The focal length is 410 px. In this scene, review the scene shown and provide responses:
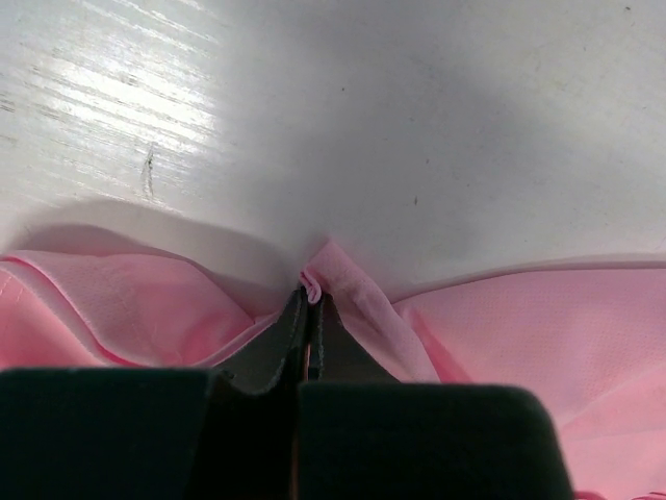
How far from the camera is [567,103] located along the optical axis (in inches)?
4.52

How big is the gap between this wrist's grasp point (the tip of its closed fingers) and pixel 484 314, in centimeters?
6.6

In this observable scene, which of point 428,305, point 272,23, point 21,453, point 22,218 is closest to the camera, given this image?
point 21,453

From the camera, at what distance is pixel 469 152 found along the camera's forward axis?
121 mm

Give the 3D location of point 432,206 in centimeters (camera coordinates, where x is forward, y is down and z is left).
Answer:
(13.2, -1.5, -3.3)

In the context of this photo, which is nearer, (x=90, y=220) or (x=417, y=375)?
(x=90, y=220)

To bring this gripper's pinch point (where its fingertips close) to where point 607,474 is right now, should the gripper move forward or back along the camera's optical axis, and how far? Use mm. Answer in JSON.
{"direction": "forward", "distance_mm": 107}

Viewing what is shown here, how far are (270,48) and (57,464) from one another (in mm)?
95

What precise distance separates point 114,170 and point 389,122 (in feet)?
0.256

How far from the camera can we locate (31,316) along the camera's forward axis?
5.02 inches

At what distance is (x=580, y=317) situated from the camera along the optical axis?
160 millimetres

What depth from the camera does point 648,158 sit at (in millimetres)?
129

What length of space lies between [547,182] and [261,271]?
9.9 cm

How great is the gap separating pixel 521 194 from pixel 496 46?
4.8cm

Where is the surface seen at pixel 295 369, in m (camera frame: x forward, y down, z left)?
(0.079, 0.023, 0.007)

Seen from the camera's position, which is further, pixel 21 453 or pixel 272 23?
pixel 272 23

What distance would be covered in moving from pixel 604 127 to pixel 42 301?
17.5 cm

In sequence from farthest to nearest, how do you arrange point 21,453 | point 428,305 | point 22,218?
point 428,305 > point 22,218 > point 21,453

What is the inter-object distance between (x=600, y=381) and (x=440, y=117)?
14.0 cm

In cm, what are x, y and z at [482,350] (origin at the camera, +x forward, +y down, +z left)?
(16.4, 4.0, -6.1)

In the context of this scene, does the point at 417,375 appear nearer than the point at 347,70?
No

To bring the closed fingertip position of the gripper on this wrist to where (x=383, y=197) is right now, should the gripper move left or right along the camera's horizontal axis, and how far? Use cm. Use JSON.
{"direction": "right", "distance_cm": 2.2}

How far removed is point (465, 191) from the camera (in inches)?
5.08

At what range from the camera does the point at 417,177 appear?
12.4 centimetres

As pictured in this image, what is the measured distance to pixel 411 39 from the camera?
3.96 inches

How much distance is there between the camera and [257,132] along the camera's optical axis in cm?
11.1

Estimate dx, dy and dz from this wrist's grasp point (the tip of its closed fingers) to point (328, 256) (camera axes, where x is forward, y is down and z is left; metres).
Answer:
(-0.011, -0.016, -0.005)
